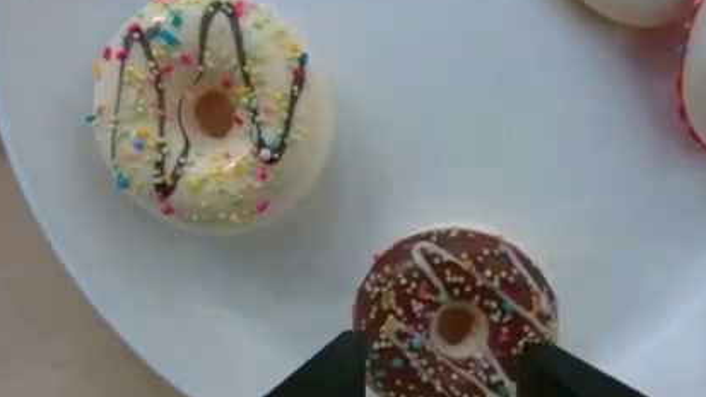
Query: How wide is the white sprinkled donut seen at [209, 118], for grasping purposes in millimetres? A rough figure will do.
Result: About 47 mm.
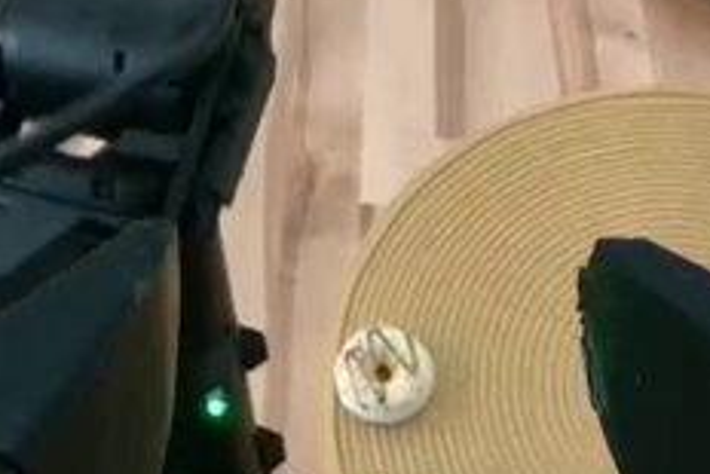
Query: How wide is the white donut seen at [384, 371], for grasping purposes in millimetres? A rough figure will do.
Result: About 47 mm.
